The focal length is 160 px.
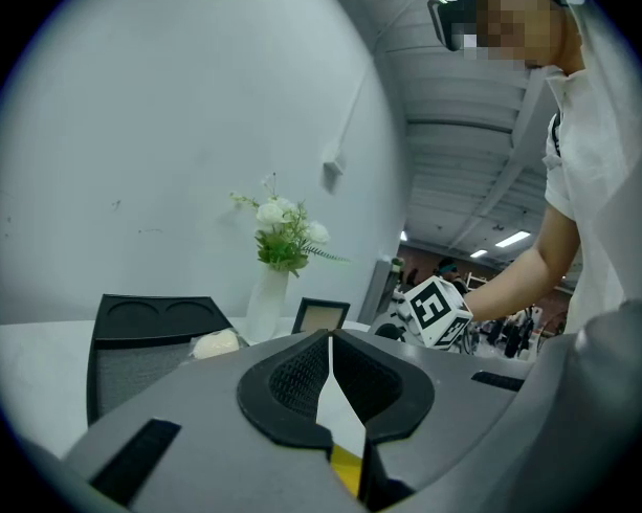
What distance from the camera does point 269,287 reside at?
0.32 metres

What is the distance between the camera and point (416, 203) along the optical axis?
9.342 feet

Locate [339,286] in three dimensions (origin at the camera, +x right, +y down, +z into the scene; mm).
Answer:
(110, 175, 912)

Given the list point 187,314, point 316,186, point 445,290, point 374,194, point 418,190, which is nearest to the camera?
point 445,290

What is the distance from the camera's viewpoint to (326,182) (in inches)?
22.36

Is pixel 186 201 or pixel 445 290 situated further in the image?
pixel 186 201

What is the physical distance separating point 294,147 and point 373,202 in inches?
28.31

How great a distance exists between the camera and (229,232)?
0.35 m

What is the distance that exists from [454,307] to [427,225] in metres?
4.26

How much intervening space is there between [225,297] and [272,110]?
20.05 inches

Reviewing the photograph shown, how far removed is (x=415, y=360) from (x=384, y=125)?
128.0 centimetres

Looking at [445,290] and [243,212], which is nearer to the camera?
[445,290]

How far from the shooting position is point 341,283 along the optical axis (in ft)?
3.03

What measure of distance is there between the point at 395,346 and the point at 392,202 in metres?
1.52

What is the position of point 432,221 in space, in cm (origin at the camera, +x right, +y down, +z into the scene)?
(262.5, -82.6, 322.7)

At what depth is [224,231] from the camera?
33.7cm

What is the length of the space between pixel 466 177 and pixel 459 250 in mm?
2895

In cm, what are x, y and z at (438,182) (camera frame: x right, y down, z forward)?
(188.6, -119.0, 204.5)

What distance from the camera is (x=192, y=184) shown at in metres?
0.25

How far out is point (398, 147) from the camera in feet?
3.81

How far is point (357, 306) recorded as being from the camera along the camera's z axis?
1.31 m

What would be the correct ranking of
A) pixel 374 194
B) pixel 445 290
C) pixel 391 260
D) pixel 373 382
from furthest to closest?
pixel 391 260 > pixel 374 194 > pixel 445 290 > pixel 373 382

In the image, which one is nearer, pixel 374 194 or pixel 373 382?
pixel 373 382
